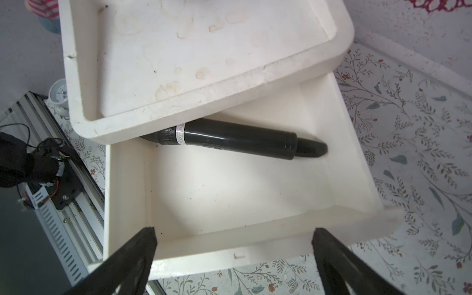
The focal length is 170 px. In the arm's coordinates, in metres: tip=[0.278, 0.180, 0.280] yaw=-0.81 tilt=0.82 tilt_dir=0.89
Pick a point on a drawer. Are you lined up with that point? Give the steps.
Drawer: pixel (256, 240)
Going straight down, the gripper lands at: (246, 223)
Gap right in the image ≈ 0.010 m
Gap up in the image ≈ -0.010 m
Image right, in the arm's axes = (cos(yaw), sin(yaw)) = (cos(-0.81), sin(-0.81)) = (0.689, -0.724)
Image up, in the arm's axes = (-sin(yaw), cos(yaw)) = (0.724, 0.689)
Move = gap right × image right + gap up × image up = 0.010 × (0.689, -0.724) + (-0.010) × (0.724, 0.689) = (0.000, -0.014) m
Goal = tip + move = (0.278, 0.180) + (0.000, -0.014) = (0.278, 0.166) m
Distance to move = √(0.000² + (-0.014)²) = 0.014 m
Lined up (within 0.02 m)? 0.014 < 0.02, so yes
